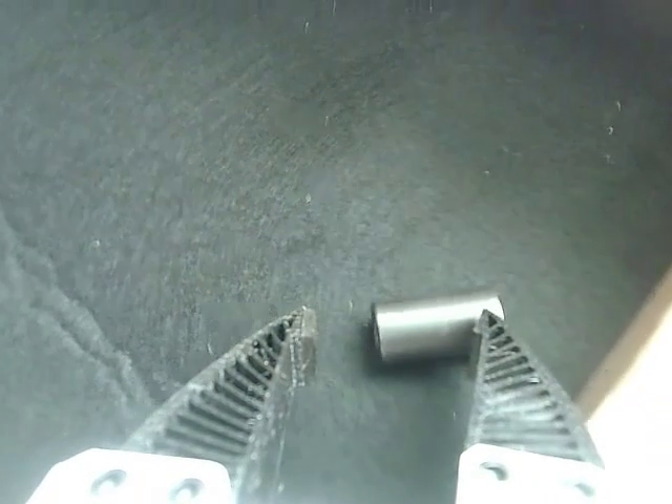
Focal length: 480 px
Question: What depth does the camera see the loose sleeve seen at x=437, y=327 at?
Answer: I'd estimate 129 millimeters.

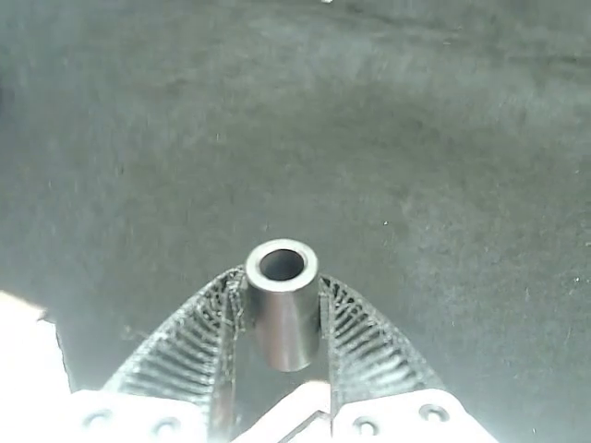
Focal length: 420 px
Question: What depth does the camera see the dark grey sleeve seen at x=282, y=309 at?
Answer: I'd estimate 115 millimeters.

